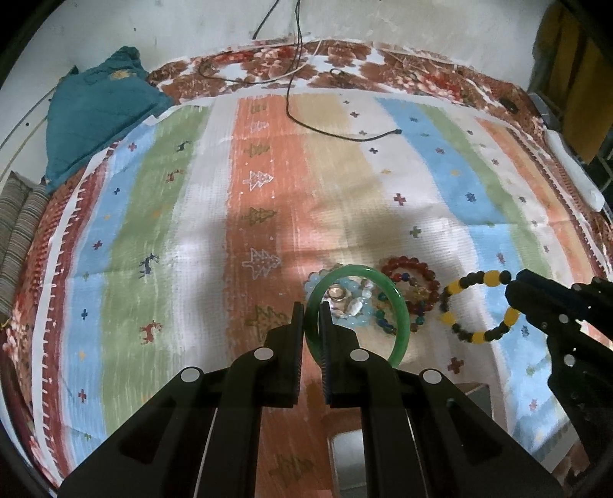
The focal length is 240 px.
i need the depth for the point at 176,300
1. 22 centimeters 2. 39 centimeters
1. 22 centimeters
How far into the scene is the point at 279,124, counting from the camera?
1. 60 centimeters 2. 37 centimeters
2. 37 centimeters
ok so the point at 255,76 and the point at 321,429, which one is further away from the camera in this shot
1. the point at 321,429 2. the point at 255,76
2. the point at 255,76
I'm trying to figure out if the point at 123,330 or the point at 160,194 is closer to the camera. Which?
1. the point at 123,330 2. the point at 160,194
1. the point at 123,330
